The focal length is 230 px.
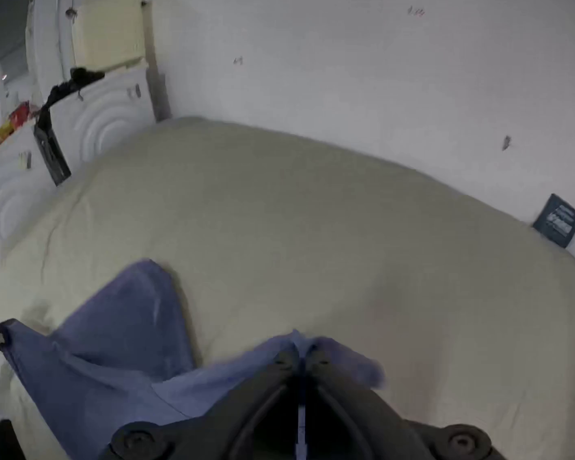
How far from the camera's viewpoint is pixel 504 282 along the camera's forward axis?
30.4cm

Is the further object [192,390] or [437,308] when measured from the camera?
[437,308]

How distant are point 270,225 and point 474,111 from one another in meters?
0.619

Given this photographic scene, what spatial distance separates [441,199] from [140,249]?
692 millimetres

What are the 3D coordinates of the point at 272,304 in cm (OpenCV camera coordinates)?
(-2.3, 10.4, 31.0)

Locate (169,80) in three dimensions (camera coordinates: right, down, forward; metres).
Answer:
(-0.694, -0.867, 1.054)

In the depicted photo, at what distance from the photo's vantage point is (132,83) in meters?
0.878

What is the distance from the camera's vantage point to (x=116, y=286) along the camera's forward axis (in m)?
0.316

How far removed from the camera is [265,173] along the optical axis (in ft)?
1.855

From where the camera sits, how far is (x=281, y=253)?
377mm

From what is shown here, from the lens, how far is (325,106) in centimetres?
70.2

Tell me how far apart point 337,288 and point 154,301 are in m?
0.272

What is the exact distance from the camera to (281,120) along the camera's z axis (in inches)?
32.89

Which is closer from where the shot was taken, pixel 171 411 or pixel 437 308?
pixel 171 411

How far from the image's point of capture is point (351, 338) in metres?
0.268

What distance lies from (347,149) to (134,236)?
2.054 ft

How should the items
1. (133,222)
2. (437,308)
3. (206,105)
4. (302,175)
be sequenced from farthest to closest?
(206,105)
(302,175)
(133,222)
(437,308)

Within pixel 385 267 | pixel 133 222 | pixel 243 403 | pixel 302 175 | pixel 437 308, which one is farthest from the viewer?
pixel 302 175

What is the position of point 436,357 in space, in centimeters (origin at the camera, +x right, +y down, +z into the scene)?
(19.7, 16.9, 23.3)

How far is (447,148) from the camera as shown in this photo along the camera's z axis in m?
0.543

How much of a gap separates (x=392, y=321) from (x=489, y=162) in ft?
1.911

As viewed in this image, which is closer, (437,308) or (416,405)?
(416,405)

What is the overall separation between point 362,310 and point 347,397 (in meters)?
0.258
